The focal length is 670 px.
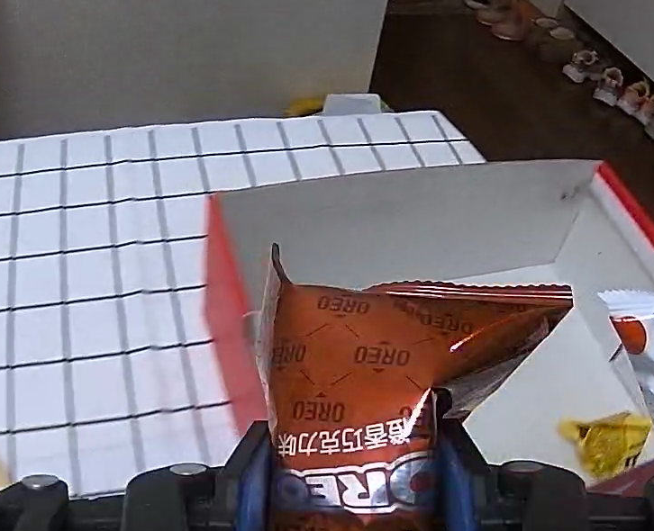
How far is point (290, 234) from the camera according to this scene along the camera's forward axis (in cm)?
39.7

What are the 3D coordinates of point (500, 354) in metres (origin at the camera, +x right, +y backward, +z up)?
(0.034, -0.127, -0.017)

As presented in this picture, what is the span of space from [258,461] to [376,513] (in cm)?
2.3

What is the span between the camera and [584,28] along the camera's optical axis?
2.352 meters

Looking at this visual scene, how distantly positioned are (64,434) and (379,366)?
0.298 metres

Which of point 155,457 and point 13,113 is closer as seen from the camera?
point 155,457

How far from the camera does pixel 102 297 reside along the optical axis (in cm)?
43.1

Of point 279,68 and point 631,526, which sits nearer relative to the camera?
point 631,526

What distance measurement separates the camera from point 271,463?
118mm

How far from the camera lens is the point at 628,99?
2131 millimetres

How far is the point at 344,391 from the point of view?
0.120 meters

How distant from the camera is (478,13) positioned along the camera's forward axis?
8.235 ft

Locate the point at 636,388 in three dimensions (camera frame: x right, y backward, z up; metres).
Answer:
(0.213, -0.425, -0.085)

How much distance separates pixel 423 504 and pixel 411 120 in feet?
1.770

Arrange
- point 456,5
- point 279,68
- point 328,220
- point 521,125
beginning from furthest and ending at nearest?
point 456,5
point 521,125
point 279,68
point 328,220

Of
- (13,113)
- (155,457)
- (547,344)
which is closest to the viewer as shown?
(155,457)

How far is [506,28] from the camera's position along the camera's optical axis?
2.425 m

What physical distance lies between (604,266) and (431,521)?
38.0 cm

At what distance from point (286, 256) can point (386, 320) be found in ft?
0.945

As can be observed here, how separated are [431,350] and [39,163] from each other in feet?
1.555

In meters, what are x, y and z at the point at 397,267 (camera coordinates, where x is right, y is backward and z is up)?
(0.048, -0.455, -0.001)

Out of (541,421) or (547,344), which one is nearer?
(541,421)

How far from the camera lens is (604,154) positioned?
2002 millimetres
